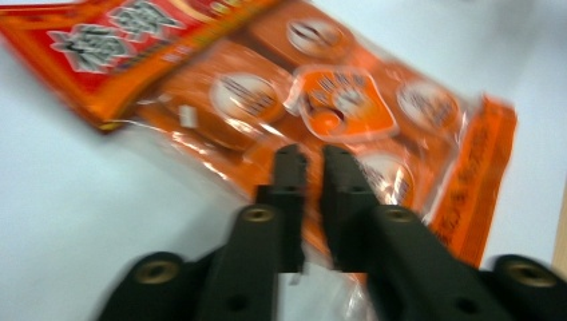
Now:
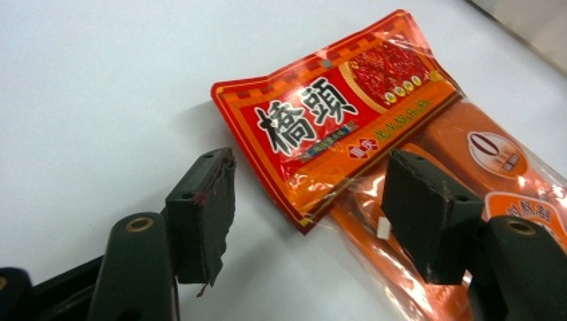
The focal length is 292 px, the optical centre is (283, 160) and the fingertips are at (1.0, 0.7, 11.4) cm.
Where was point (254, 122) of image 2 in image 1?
[47, 44]
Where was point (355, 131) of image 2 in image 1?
[175, 42]
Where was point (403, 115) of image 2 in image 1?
[230, 21]
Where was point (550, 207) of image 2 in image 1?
[365, 75]
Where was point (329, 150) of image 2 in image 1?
[144, 61]
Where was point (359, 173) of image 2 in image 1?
[169, 74]
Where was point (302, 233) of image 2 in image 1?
[102, 134]
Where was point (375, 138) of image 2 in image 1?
[193, 43]
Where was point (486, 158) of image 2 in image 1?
[303, 41]
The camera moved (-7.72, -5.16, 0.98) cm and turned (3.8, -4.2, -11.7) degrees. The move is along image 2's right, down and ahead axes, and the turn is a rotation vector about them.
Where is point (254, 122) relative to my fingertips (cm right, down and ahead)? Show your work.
Same point in image 1: (47, 44)
Lens distortion: small
With the camera's turn undone = (47, 44) rotated by (-3.8, 4.2, 11.7) degrees = (110, 31)
Disparity in x = 110 - 254 = -144 px
Pixels from centre = 110 - 283 = -173 px
Depth = (focal length · move right - pixels from centre · move ahead) / disparity = (292 · (-7.72) - (-173) · 0.98) / (-144) = (-2254.24 - (-169.54)) / (-144) = -2084.7 / (-144) = 14.5 cm
Right of the camera = (x - centre x) · depth / focal length = (254 - 283) · 14.5 / 292 = -1.4 cm
Down from the camera = (y - centre y) · depth / focal length = (122 - 160) · 14.5 / 292 = -1.9 cm
Offset = (right, down, depth) - fingertips = (-1.4, -1.9, 14.5) - (1.0, 0.7, 11.4) = (-2.4, -2.6, 3.1) cm
Between the fingers? no
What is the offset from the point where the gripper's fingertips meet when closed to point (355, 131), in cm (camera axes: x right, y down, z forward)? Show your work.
Same point in image 1: (175, 42)
Lens distortion: small
With the camera's turn undone = (175, 42) rotated by (-3.8, 4.2, 11.7) degrees = (224, 50)
Disparity in x = 224 - 355 = -131 px
Pixels from centre = 224 - 283 = -59 px
Depth = (focal length · move right - pixels from centre · move ahead) / disparity = (292 · (-7.72) - (-59) · 0.98) / (-131) = (-2254.24 - (-57.82)) / (-131) = -2196.42 / (-131) = 16.8 cm
Right of the camera = (x - centre x) · depth / focal length = (355 - 283) · 16.8 / 292 = 4.1 cm
Down from the camera = (y - centre y) · depth / focal length = (131 - 160) · 16.8 / 292 = -1.7 cm
Offset = (right, down, depth) - fingertips = (4.1, -1.7, 16.8) - (1.0, 0.7, 11.4) = (3.1, -2.4, 5.4) cm
Between the fingers? no
